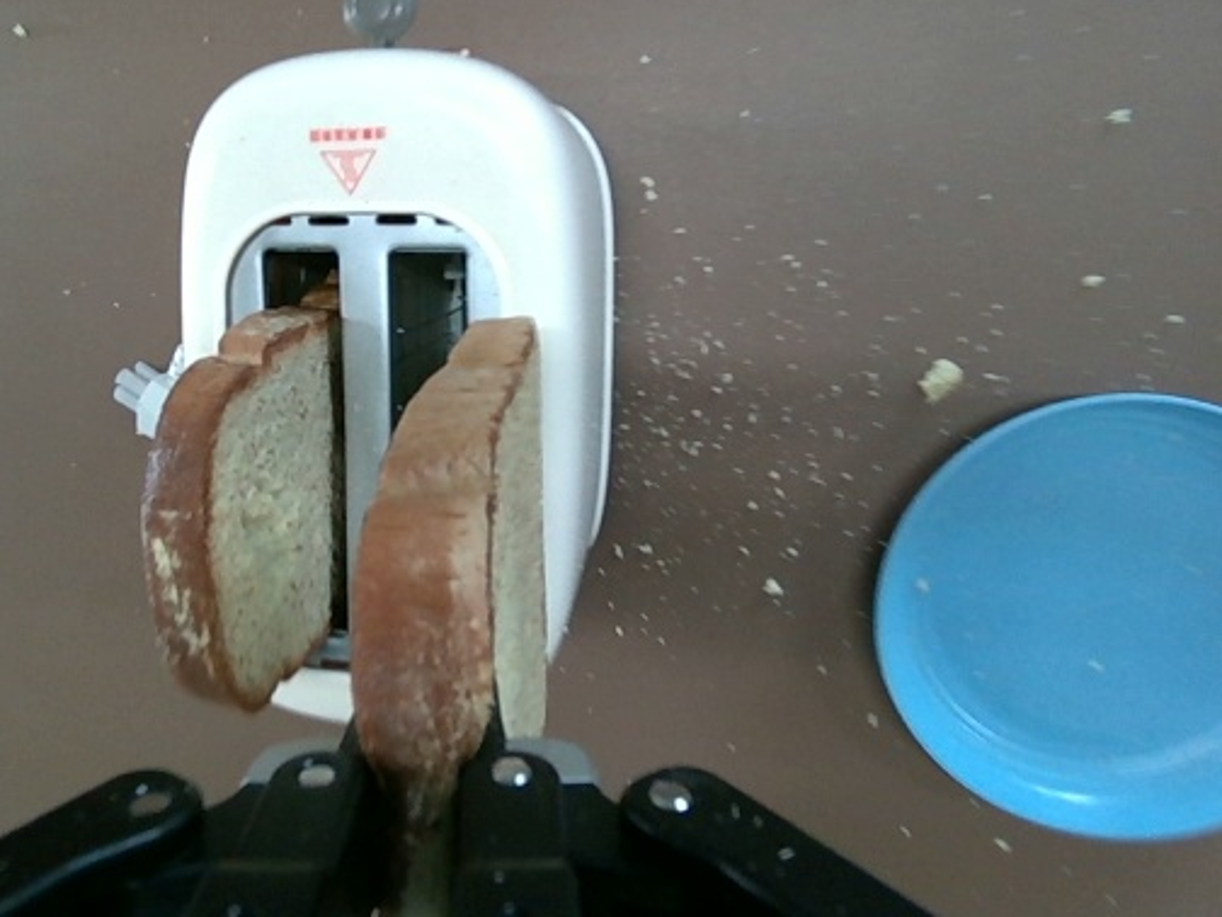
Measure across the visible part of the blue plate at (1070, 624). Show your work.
Physical size: about 19.3 cm
Edges: (1068, 401), (1068, 830)
Size in pixels = 830 - 401 = 429 px
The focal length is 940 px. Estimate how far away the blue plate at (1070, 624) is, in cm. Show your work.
Depth = focal length * physical size / size in pixels = 940 * 19.3 / 429 = 42.3 cm
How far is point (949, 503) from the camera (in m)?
0.413
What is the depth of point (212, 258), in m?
0.299
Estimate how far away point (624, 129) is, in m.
0.429
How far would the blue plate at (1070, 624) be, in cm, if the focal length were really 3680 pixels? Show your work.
Depth = focal length * physical size / size in pixels = 3680 * 19.3 / 429 = 165.6 cm
